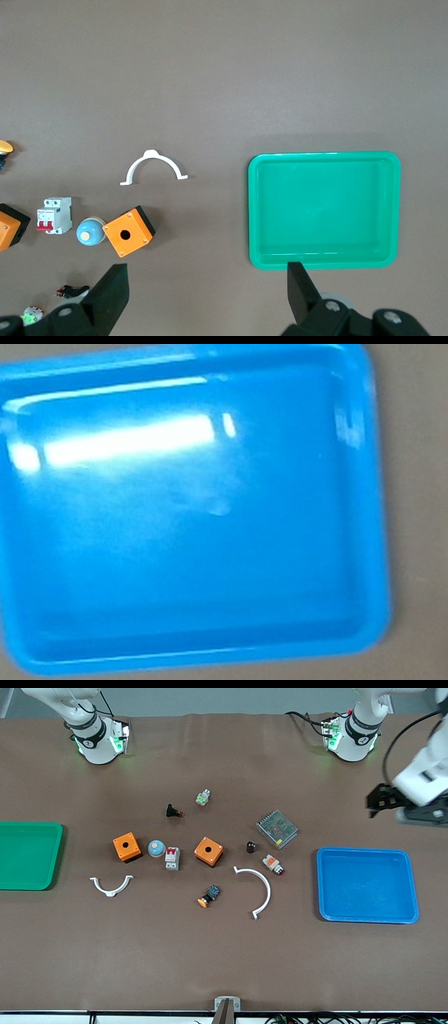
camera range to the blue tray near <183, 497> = 57.8cm
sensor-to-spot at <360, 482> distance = 52.8cm
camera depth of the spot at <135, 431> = 58.0cm
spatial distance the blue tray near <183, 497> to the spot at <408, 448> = 19.5cm
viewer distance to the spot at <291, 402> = 55.6cm
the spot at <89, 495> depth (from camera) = 59.2cm
